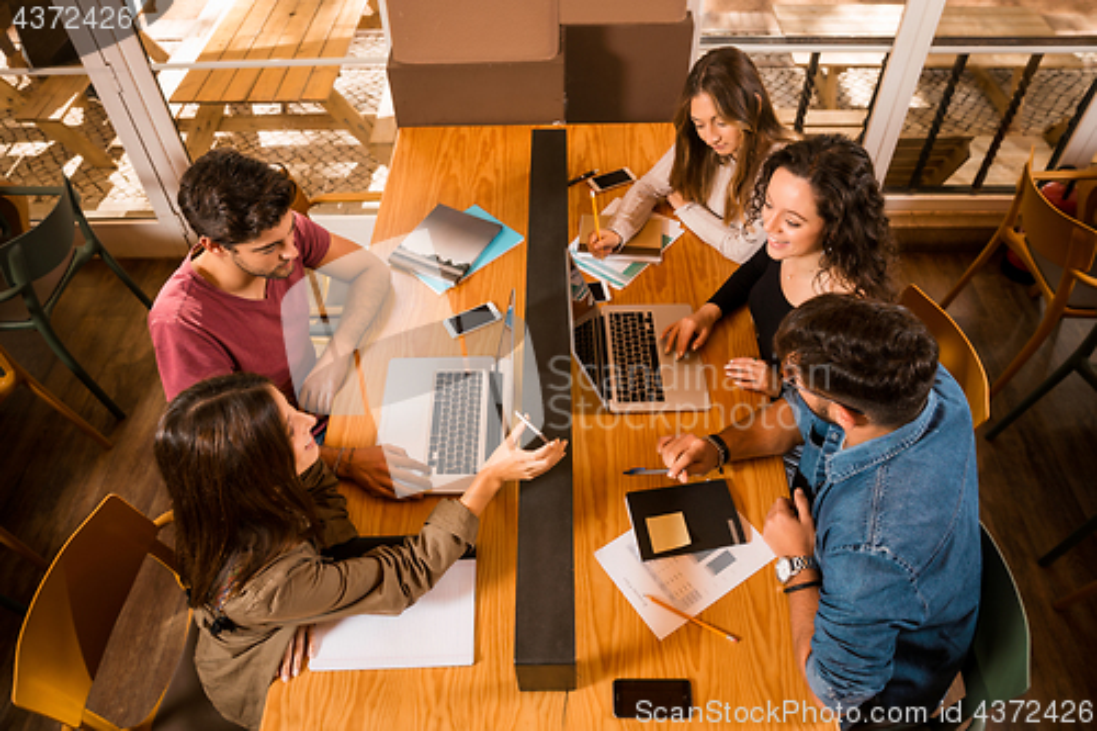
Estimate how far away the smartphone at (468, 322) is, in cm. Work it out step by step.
Edges: (446, 330), (498, 309)
Physical size across the line of sight ≈ 14.7 cm
Size in pixels = √((498 - 446)² + (330 - 309)²) = 56 px
Focal length ≈ 660 px
Depth = focal length × physical size / size in pixels = 660 × 14.7 / 56 = 173.2 cm
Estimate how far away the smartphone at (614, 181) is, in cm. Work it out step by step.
Edges: (589, 186), (634, 174)
Physical size across the line of sight ≈ 15.2 cm
Size in pixels = √((634 - 589)² + (186 - 174)²) = 47 px
Depth = focal length × physical size / size in pixels = 660 × 15.2 / 47 = 213.4 cm
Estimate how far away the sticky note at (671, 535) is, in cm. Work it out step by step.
Edges: (648, 537), (688, 528)
Physical size across the line of sight ≈ 8.3 cm
Size in pixels = √((688 - 648)² + (537 - 528)²) = 41 px
Depth = focal length × physical size / size in pixels = 660 × 8.3 / 41 = 133.6 cm
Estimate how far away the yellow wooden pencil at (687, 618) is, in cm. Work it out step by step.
Edges: (647, 597), (739, 641)
Physical size across the line of sight ≈ 19.2 cm
Size in pixels = √((739 - 647)² + (641 - 597)²) = 102 px
Depth = focal length × physical size / size in pixels = 660 × 19.2 / 102 = 124.2 cm
